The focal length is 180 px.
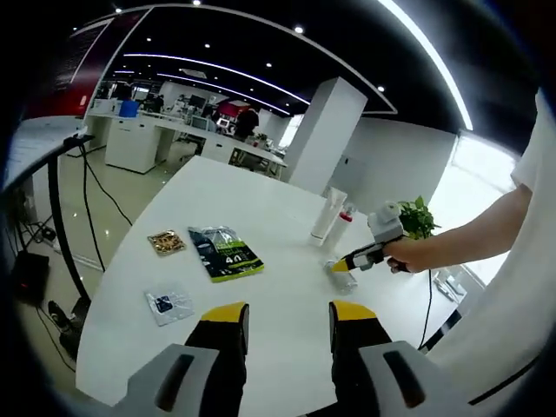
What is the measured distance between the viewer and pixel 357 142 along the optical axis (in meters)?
3.497

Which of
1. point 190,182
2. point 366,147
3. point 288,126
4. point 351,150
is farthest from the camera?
point 288,126

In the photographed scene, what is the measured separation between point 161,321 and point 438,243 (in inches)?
17.50

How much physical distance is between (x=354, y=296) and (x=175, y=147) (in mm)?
5066

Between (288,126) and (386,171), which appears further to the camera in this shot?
(288,126)

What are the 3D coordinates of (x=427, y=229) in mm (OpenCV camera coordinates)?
(917, 58, 931)

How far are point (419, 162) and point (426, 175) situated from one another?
0.873 feet

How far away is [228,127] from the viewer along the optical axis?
432.1 cm

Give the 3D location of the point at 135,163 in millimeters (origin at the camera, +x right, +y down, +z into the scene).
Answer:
(-2057, -780, 1791)

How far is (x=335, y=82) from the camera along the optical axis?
7.516 ft

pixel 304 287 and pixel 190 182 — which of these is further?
pixel 190 182

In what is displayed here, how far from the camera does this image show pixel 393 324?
34.6 cm

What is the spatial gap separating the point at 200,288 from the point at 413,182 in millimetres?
3020

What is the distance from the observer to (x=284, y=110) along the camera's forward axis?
5144 mm

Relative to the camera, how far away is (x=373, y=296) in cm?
43.0

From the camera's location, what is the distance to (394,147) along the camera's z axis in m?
2.681

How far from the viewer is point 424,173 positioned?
7.040 ft

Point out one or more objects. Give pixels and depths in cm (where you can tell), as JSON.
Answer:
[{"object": "clear sachet", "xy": [169, 304]}, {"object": "potted plant", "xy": [415, 215], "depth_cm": 95.7}, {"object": "small snack packet", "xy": [165, 242], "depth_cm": 29.1}, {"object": "green packet", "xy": [228, 254], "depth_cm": 35.0}, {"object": "bottle", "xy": [346, 223], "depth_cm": 52.4}, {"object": "tube", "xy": [327, 217], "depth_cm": 52.1}]
